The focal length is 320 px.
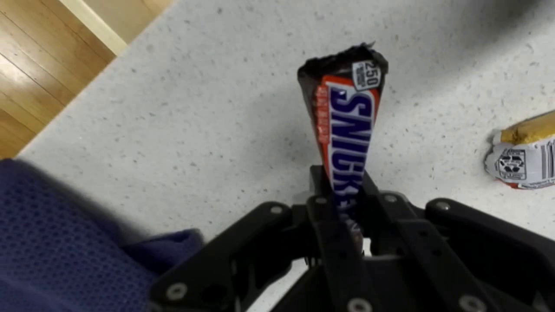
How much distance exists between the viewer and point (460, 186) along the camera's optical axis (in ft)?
0.736

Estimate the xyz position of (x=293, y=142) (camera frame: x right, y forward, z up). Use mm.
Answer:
(9, 202, 9)

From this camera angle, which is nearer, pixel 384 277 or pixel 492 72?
pixel 384 277

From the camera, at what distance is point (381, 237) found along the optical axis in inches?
4.98

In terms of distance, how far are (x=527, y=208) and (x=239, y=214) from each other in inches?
8.39

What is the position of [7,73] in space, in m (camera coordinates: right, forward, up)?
(-0.933, 1.092, 0.285)

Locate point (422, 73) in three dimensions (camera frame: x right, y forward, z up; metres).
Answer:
(0.082, 0.182, 0.047)

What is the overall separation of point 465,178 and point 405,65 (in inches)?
3.84

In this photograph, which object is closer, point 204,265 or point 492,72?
point 204,265

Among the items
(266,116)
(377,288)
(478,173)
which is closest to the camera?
(377,288)

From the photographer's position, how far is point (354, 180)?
0.443 ft

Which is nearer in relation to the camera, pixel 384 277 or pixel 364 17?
pixel 384 277

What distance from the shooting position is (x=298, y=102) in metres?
0.188

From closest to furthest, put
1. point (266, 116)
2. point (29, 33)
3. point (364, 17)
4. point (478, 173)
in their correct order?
point (364, 17) → point (266, 116) → point (478, 173) → point (29, 33)

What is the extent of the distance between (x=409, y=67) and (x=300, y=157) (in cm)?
8.3

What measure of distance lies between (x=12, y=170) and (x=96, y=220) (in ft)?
0.188

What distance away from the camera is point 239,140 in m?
0.200

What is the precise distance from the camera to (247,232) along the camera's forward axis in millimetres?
108

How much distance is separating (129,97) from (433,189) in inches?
8.17

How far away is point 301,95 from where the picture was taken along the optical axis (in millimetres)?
186

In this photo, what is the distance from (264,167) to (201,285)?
0.420 feet

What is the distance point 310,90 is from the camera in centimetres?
12.0

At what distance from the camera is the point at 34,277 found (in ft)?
0.654
